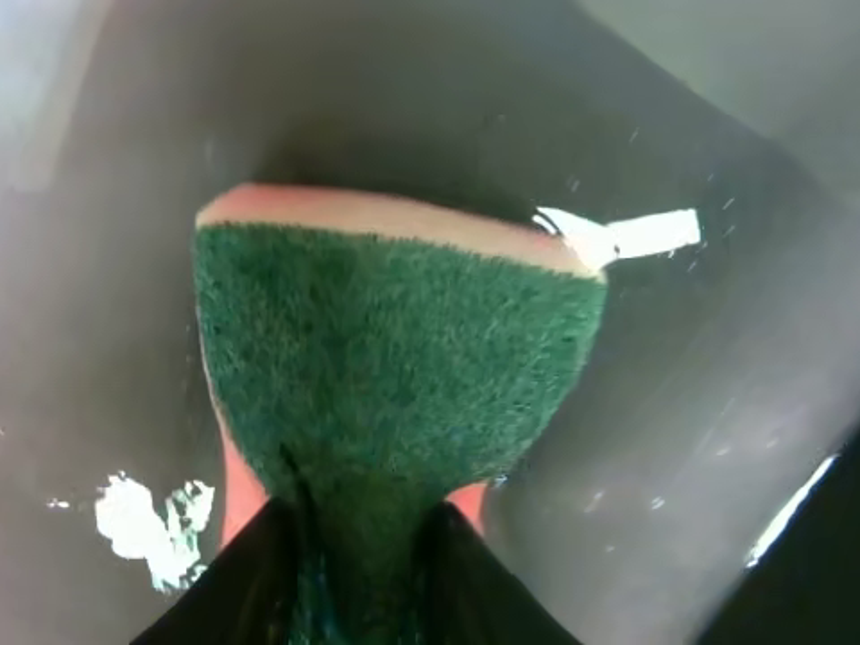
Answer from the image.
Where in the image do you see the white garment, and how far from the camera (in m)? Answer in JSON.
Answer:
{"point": null, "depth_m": null}
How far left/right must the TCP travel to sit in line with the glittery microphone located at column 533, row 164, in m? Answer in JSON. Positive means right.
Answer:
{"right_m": null}
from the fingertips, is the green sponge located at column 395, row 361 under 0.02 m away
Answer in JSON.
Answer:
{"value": false}
